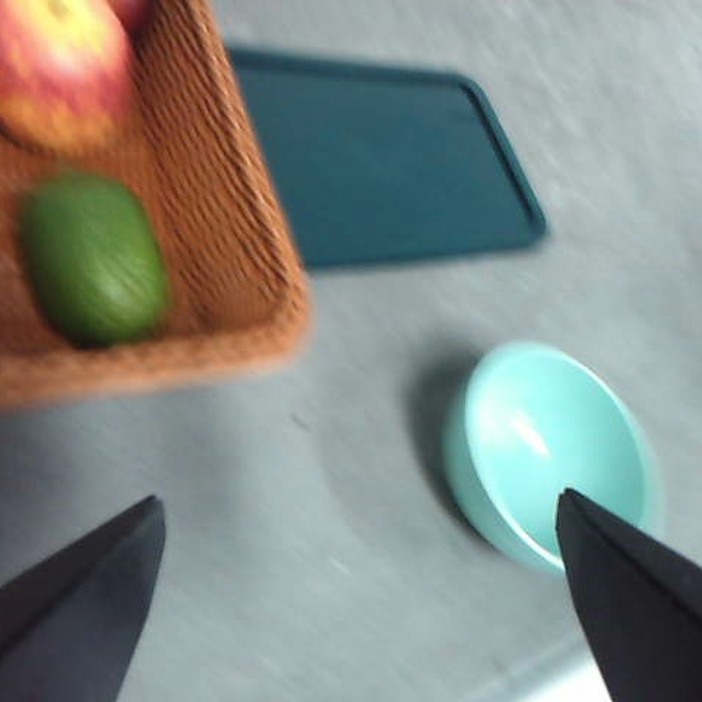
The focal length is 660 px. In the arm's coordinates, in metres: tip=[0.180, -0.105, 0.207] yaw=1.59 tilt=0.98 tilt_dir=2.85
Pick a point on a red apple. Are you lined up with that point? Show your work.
Red apple: pixel (46, 62)
Going straight down, the gripper lands at: (172, 654)
Gap right in the image: about -0.100 m
Gap up in the image: about 0.215 m
Image right, in the arm's axes = (cos(yaw), sin(yaw)) = (cos(1.59), sin(1.59)) = (-0.019, 1.000)
Image up, in the arm's axes = (-sin(yaw), cos(yaw)) = (-1.000, -0.019)
Move = gap right * image right + gap up * image up = -0.100 * (-0.019, 1.000) + 0.215 * (-1.000, -0.019) = (-0.213, -0.104) m
Goal = tip + move = (0.180, -0.105) + (-0.213, -0.104) = (-0.033, -0.209) m
Distance to move = sqrt((-0.213)^2 + (-0.104)^2) = 0.237 m
Lined up (within 0.02 m)? 0.237 >= 0.02, so no
